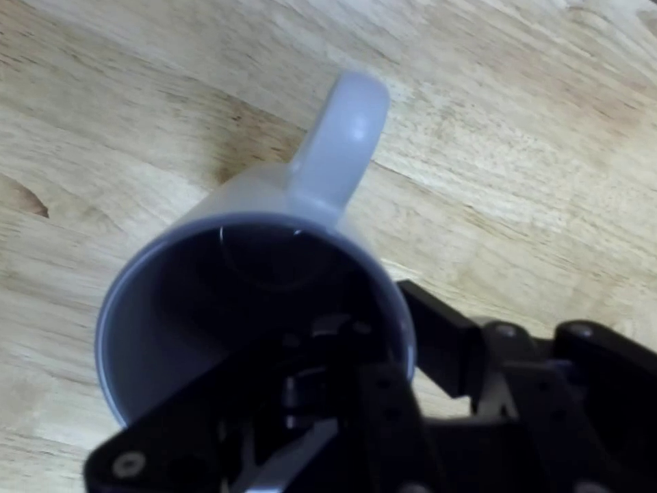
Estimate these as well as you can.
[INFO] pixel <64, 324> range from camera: 29.5 centimetres
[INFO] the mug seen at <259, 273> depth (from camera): 24.9 centimetres
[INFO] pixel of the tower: not found
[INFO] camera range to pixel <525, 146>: 30.4 centimetres
